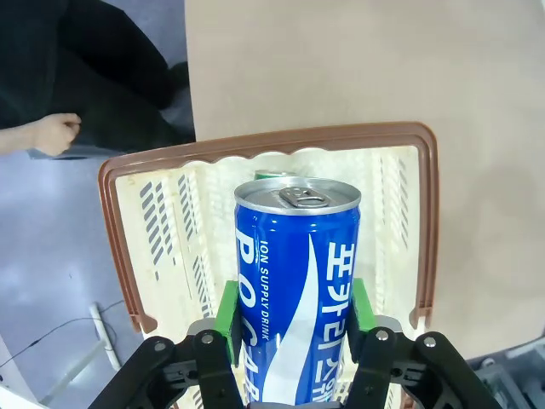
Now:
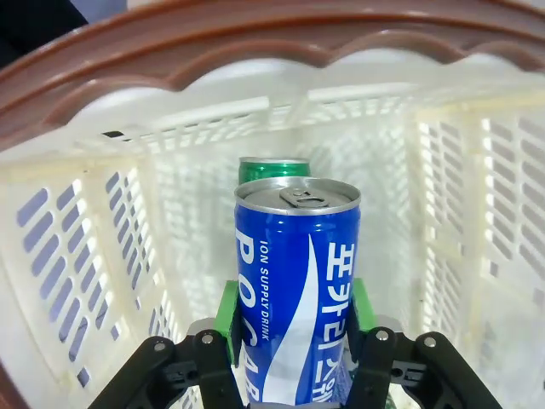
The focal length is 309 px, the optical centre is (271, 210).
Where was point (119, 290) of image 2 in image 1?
[179, 239]
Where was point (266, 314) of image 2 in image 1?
moved
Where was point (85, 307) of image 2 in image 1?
[163, 241]
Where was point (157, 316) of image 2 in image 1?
[198, 262]
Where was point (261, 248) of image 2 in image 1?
moved
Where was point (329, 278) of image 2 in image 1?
moved
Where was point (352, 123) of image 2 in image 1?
[330, 151]
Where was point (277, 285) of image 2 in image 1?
moved
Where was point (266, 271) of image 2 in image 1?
moved
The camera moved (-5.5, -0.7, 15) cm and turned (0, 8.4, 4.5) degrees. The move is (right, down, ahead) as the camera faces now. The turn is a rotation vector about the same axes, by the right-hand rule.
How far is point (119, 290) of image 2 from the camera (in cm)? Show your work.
Match in image 1: (179, 239)
Lens distortion: too large to triangulate
Depth by eye ≈ 17.6 cm
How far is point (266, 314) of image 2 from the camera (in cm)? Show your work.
Match in image 1: it moved, so can't triangulate
Depth by eye ≈ 11.5 cm
